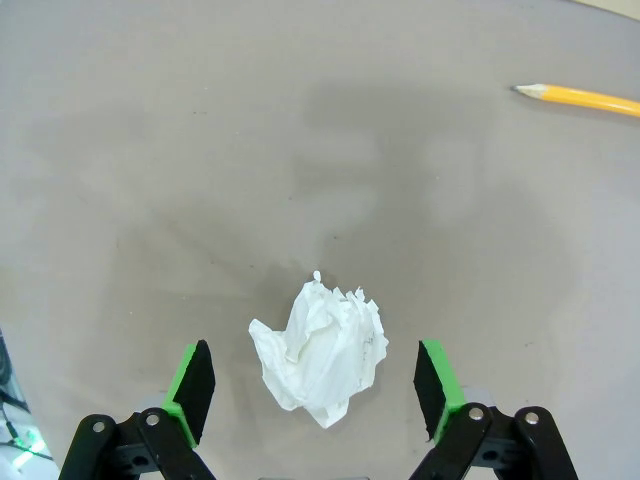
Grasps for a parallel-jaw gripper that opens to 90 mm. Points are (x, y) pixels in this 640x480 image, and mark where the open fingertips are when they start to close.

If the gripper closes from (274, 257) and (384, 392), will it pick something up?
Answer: Yes

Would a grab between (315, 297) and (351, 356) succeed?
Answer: No

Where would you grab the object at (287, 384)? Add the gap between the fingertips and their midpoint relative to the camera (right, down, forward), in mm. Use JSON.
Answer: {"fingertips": [[286, 269], [368, 402]], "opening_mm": 75, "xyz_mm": [4, 41, 158]}

